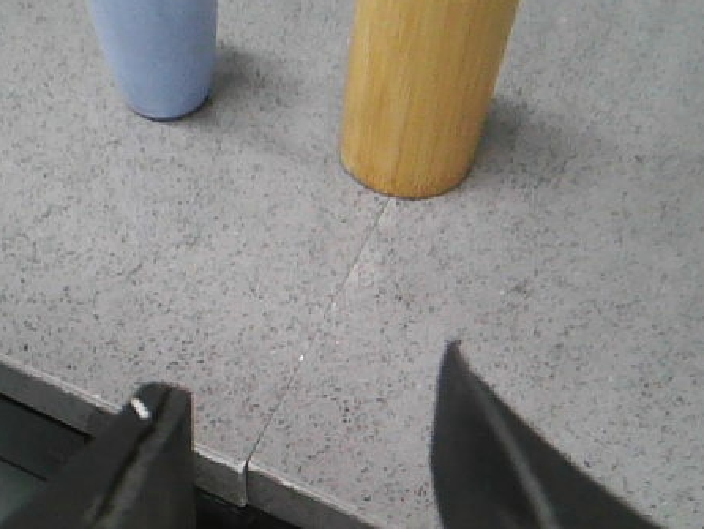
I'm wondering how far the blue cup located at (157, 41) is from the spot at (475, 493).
37.4 cm
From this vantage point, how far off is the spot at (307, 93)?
50.0 cm
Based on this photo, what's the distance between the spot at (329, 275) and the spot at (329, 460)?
10.1 cm
